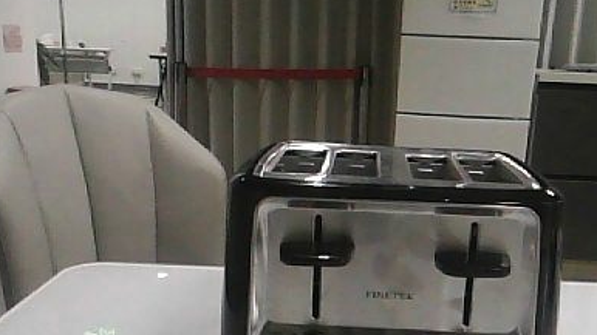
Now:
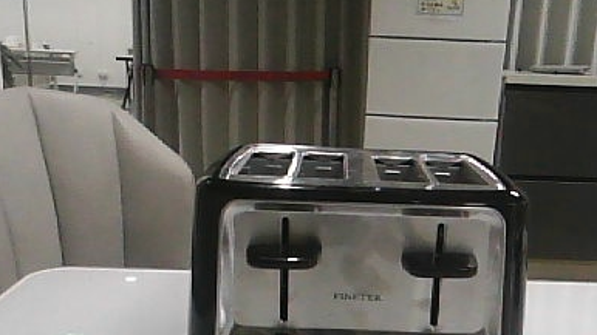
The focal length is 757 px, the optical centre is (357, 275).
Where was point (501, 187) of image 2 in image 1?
[536, 186]
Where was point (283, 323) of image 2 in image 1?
[315, 320]
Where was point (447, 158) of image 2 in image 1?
[481, 156]
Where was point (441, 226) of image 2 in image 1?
[475, 225]
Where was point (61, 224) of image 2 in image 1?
[95, 220]
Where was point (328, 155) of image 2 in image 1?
[361, 153]
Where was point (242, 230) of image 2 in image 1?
[275, 228]
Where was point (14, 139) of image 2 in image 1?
[51, 136]
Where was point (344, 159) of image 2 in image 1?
[377, 157]
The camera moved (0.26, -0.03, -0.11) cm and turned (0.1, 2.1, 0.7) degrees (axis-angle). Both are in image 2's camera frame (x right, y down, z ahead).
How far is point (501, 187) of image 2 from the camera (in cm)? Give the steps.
In image 1: (536, 186)
Lens distortion: small
Corrected for the turn = (536, 186) rotated by (-0.1, -2.1, -0.7) degrees = (506, 186)
Disparity in x = 506 − 501 = 5 px, too small to triangulate
Depth ≈ 57.2 cm
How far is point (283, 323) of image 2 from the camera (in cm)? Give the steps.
In image 1: (315, 320)
Lens distortion: small
Corrected for the turn = (315, 320) rotated by (-0.1, -2.1, -0.7) degrees = (288, 322)
Disparity in x = 288 − 283 = 5 px, too small to triangulate
Depth ≈ 57.7 cm
